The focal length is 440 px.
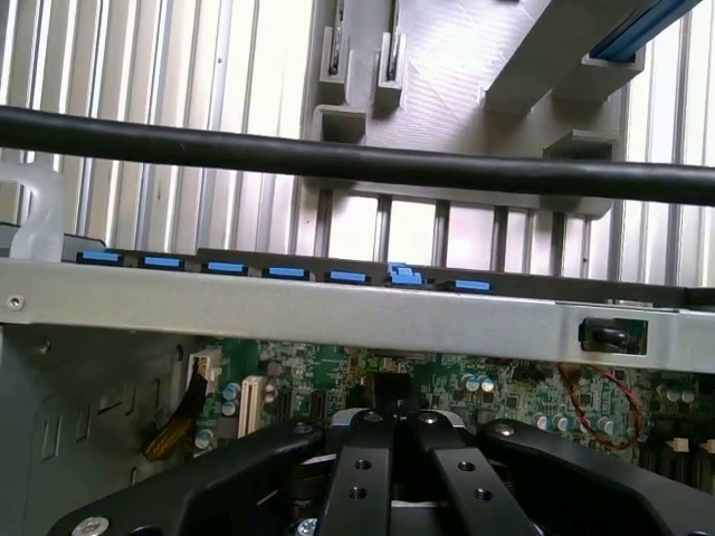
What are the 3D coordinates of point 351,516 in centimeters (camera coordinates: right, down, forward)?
(-0.1, 4.0, 7.2)

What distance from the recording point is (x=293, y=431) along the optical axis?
10.7 centimetres

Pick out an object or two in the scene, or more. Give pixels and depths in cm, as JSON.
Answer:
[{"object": "grey parts holder", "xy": [468, 67], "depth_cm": 29.3}]

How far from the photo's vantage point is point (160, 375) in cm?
23.5

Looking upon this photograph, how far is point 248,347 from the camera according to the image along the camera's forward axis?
0.892ft

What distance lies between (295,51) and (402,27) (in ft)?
0.243

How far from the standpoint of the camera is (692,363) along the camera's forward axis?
12.2 cm

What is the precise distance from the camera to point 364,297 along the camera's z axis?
120 mm

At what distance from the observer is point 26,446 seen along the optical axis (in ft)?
0.450

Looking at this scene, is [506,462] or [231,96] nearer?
[506,462]

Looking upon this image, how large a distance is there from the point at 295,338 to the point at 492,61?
0.260 m

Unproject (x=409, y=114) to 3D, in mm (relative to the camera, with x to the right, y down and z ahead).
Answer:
(35, -105, 290)

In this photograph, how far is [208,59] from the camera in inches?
11.65

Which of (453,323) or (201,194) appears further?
(201,194)

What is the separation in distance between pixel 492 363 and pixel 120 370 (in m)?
0.205

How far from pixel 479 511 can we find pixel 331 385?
0.668 ft

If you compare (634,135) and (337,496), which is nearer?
(337,496)

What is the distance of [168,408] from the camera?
24.7cm
